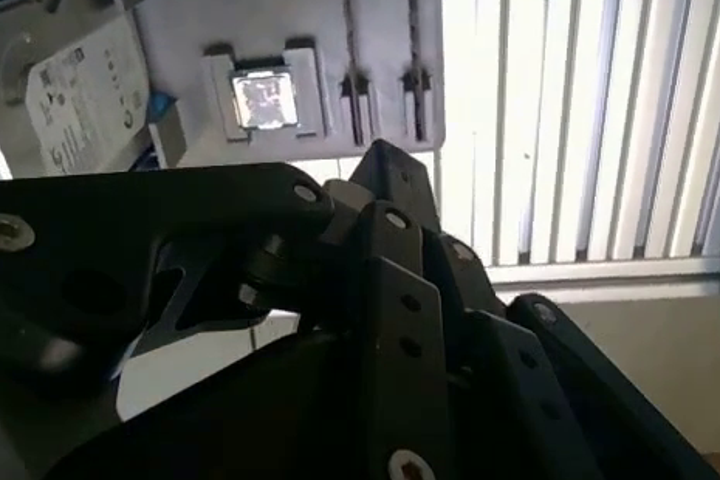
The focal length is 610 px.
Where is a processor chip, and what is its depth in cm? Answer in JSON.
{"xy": [264, 92], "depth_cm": 34.9}
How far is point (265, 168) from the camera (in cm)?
11.2
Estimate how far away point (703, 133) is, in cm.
37.7
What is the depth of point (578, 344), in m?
0.11
